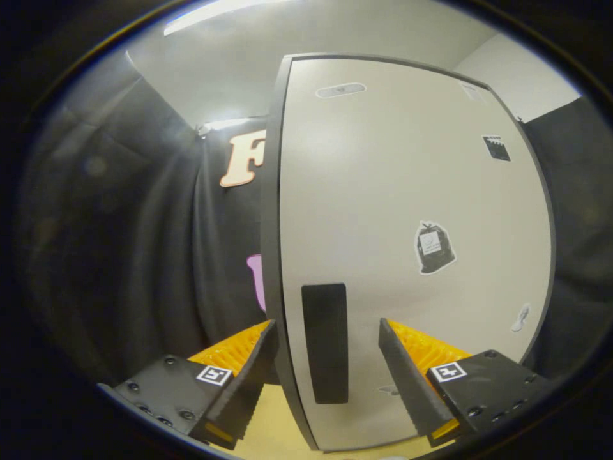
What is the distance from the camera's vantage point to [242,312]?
707mm

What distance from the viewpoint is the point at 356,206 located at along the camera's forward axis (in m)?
0.163

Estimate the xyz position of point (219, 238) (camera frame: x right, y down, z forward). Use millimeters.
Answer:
(-347, 36, 785)

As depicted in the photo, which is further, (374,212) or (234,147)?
(234,147)

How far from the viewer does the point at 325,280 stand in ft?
0.512

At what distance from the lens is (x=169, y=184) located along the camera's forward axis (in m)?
0.676

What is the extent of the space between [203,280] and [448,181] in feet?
2.752

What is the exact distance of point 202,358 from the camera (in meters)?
0.076

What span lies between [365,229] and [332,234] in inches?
1.04

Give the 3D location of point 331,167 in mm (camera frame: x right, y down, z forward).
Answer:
(20, -62, 171)

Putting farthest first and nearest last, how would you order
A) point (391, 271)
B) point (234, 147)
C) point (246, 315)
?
point (234, 147) > point (246, 315) > point (391, 271)

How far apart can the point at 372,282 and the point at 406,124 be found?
0.178m

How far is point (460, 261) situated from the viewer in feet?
0.526

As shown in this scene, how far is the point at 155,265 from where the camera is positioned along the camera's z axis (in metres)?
0.569

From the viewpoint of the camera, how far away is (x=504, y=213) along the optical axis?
0.158 meters

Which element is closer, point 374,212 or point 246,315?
point 374,212

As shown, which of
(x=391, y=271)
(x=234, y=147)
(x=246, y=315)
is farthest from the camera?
(x=234, y=147)

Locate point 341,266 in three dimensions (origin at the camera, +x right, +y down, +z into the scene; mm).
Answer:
(27, 32, 157)

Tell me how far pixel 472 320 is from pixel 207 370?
21.8 cm

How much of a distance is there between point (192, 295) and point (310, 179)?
0.778 metres

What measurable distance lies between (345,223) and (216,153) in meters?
0.969

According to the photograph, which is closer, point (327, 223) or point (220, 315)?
point (327, 223)

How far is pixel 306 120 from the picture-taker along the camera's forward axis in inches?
7.21
